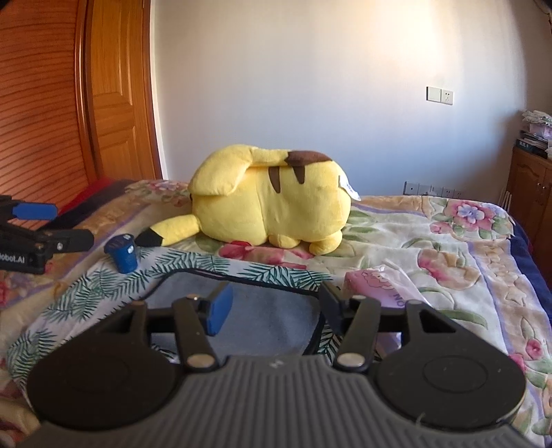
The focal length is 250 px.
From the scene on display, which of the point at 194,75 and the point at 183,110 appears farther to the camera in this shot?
the point at 183,110

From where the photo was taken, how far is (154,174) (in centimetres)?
176.0

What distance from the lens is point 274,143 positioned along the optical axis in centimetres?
155.2

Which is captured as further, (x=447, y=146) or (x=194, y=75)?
(x=194, y=75)

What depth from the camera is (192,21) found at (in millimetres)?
1252

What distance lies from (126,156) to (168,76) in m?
0.649

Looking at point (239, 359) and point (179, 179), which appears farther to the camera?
point (179, 179)

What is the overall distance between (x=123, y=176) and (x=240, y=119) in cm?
86.7

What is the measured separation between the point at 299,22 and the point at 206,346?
5.359 feet

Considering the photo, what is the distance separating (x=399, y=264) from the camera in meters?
0.505

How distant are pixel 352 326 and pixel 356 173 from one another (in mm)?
1524

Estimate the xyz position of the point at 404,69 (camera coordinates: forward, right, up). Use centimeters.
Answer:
(110.6, 71.2, 87.8)

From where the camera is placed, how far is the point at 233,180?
54.6 centimetres

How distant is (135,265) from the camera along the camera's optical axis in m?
0.481

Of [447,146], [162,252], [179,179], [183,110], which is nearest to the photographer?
[162,252]

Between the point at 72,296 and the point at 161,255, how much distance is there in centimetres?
22.9

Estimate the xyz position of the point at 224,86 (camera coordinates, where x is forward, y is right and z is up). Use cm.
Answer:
(144.7, -34.1, 89.5)

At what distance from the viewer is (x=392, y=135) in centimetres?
130.8

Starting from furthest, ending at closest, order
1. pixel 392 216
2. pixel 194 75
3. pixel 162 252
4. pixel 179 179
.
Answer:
pixel 179 179 → pixel 194 75 → pixel 392 216 → pixel 162 252

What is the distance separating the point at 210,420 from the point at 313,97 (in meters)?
1.541

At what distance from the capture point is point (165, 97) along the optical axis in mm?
1579

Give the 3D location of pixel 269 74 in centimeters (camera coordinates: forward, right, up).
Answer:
(134.2, -4.5, 90.9)

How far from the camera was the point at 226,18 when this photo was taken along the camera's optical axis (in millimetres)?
1208
